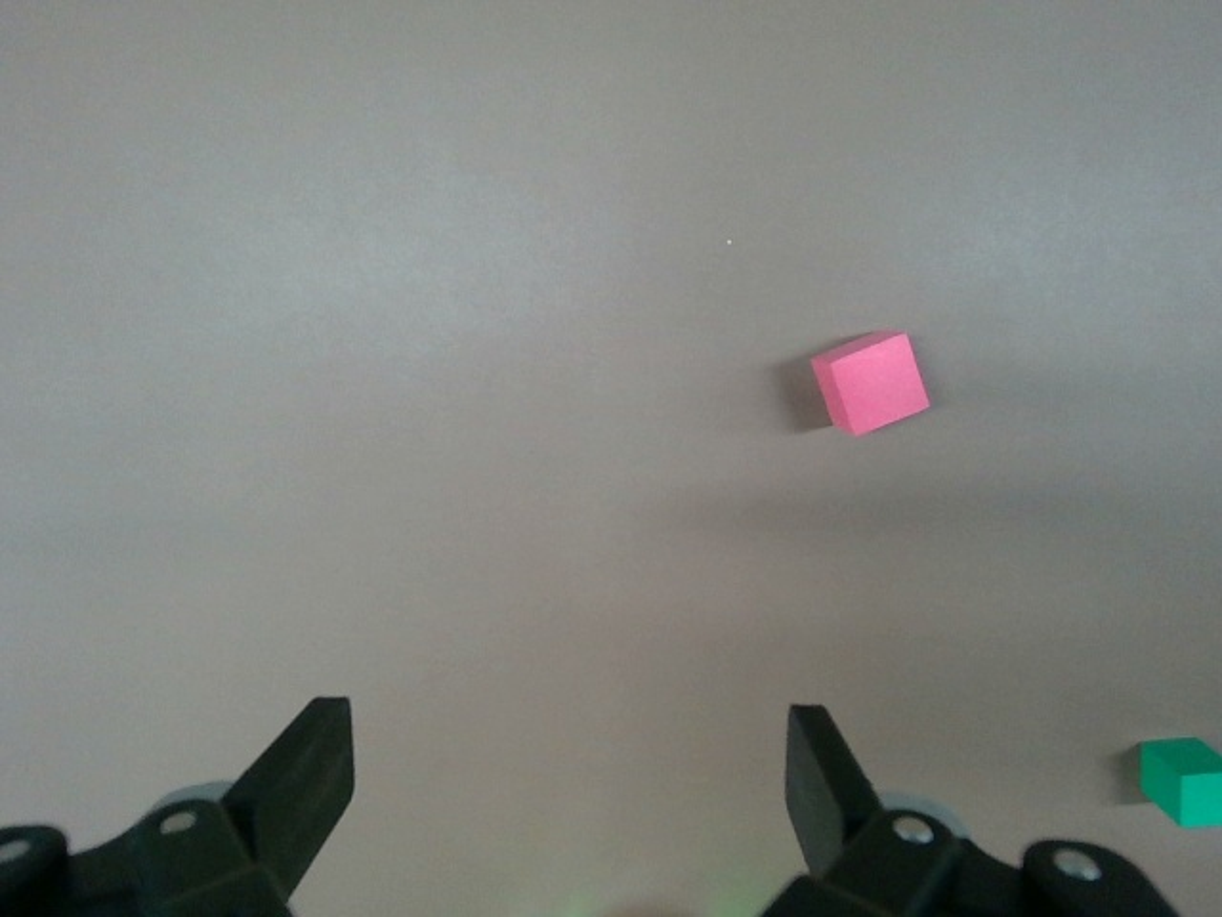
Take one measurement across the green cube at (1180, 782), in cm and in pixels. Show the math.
Real span: about 7.4 cm
Edge pixels: (1180, 738), (1180, 826)
Span in the image = 826 - 738 = 88 px
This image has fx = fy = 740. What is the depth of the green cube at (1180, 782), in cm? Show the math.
Distance = focal length * real span / span in the image = 740 * 7.4 / 88 = 62.2 cm
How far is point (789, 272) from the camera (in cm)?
58.6
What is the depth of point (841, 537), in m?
0.627
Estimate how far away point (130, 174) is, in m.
0.585
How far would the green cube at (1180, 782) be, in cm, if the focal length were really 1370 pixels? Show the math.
Distance = focal length * real span / span in the image = 1370 * 7.4 / 88 = 115.2 cm
